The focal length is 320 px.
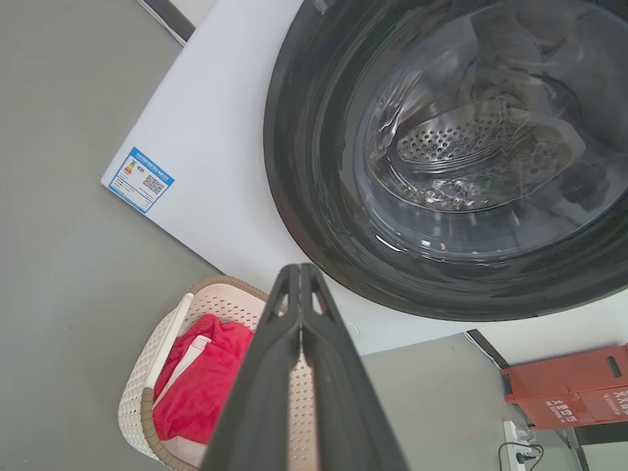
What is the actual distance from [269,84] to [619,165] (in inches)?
15.09

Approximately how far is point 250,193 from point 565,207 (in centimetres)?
40.4

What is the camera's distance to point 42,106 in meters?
0.503

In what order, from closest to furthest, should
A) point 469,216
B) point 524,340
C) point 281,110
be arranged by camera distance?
point 281,110 < point 469,216 < point 524,340

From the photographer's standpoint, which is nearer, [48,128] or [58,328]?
[58,328]

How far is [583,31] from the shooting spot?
0.266 meters

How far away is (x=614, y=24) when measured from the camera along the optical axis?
252mm

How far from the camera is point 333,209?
0.414 m

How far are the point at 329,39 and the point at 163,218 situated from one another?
38.9cm

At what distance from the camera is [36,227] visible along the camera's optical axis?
0.424m

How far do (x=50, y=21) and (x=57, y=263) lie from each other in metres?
0.510

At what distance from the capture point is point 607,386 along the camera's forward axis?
1.080 m

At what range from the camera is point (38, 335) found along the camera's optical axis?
372mm

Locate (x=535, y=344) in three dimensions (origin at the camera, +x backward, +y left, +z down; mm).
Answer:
(-1213, -831, 409)

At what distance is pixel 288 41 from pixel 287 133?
9.0 centimetres

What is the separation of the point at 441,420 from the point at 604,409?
723mm

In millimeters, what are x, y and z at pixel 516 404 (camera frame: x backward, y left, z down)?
(-1266, -794, 663)

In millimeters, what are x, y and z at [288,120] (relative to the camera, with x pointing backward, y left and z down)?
(-339, 27, -124)

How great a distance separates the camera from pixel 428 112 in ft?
1.212

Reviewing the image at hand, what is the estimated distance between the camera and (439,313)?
48.4 centimetres

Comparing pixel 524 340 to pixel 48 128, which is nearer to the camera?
pixel 48 128

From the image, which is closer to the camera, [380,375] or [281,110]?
[281,110]

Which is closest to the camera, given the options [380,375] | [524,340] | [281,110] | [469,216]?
[281,110]
